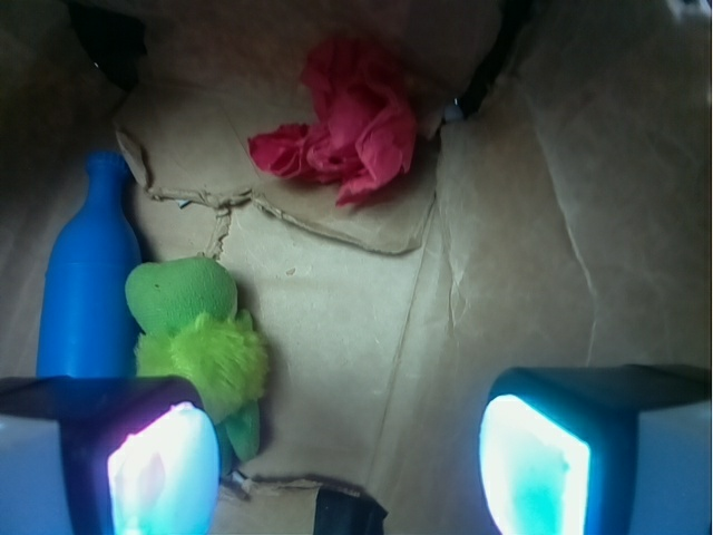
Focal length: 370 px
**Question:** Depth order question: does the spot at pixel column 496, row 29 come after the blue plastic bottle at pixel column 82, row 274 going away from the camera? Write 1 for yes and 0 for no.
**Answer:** 0

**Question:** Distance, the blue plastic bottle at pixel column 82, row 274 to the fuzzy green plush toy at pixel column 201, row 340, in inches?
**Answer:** 2.1 inches.

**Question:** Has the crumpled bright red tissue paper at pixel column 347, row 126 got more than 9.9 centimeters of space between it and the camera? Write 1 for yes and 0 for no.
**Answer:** 1

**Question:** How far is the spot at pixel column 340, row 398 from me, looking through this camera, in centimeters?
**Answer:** 14.3 centimeters.

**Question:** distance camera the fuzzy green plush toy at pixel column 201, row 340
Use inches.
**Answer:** 4.7 inches.

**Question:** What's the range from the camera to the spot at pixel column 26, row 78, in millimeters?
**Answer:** 133 millimeters.

